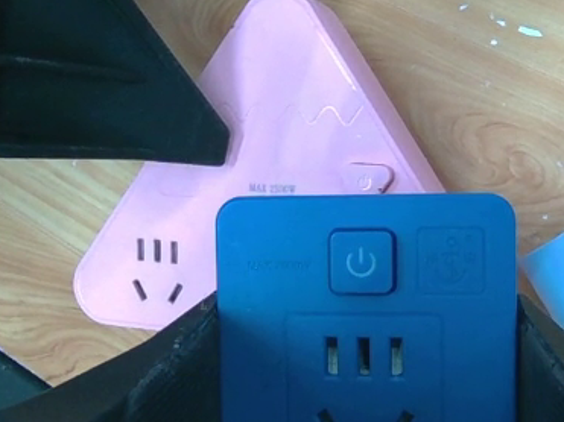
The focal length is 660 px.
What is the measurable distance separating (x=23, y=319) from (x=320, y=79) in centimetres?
16.9

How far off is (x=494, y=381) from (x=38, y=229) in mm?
227

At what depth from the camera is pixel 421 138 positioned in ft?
0.783

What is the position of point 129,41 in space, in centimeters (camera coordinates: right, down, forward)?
(-4.0, -4.6, 19.0)

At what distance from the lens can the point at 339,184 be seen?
0.206 m

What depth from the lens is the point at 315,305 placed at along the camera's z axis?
0.124 meters

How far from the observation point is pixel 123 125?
0.649 ft

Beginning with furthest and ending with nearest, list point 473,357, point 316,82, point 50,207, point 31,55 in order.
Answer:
point 50,207
point 316,82
point 31,55
point 473,357

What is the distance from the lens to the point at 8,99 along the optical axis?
182 millimetres

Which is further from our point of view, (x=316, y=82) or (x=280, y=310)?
(x=316, y=82)

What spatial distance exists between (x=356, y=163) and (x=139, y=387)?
123 millimetres

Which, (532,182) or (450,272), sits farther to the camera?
(532,182)

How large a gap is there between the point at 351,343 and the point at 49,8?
118 millimetres

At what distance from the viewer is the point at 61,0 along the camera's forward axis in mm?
179

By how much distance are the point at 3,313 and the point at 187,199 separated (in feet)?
0.380

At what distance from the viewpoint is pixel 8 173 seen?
302mm

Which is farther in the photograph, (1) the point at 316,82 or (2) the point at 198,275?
(2) the point at 198,275

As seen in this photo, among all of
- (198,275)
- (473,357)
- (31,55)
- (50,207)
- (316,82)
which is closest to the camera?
(473,357)

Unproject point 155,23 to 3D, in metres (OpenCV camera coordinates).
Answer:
(-0.050, -0.077, 0.284)

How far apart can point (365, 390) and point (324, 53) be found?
0.390ft

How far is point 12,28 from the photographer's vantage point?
176mm

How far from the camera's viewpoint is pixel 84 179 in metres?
0.289

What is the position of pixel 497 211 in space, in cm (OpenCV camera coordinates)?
(4.0, 0.0, 11.7)
